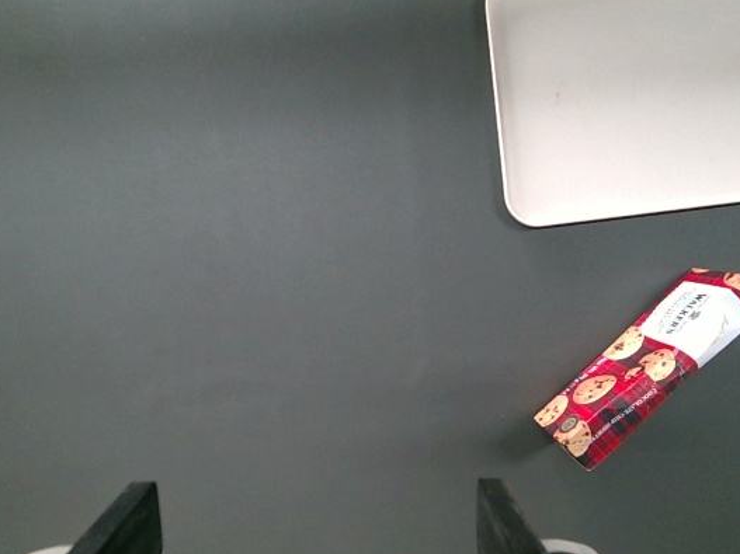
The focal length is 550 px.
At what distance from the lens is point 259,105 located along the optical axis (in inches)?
23.26

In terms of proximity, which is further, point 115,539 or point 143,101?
point 143,101

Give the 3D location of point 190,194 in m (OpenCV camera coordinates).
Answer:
(-0.196, -0.090, 0.593)

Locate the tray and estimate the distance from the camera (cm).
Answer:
[646,90], 59.3 cm

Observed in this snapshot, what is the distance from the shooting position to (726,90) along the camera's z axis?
1.944 feet

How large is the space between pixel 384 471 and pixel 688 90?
52.4cm

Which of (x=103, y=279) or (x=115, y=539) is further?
(x=103, y=279)

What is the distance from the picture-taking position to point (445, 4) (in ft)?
1.932

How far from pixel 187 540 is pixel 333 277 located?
34.8cm

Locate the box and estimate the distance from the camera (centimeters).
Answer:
[652,372], 51.4 centimeters

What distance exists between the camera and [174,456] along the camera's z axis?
599 mm

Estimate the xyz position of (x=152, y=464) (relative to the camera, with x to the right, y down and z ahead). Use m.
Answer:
(-0.248, 0.214, 0.599)

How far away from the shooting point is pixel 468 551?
1.964 feet

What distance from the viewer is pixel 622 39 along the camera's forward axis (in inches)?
23.28

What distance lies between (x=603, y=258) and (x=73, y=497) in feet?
2.138

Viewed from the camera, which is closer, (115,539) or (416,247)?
(115,539)

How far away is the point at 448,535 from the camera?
0.599 meters

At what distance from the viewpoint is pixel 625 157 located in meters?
0.595

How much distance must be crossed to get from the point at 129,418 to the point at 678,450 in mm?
613
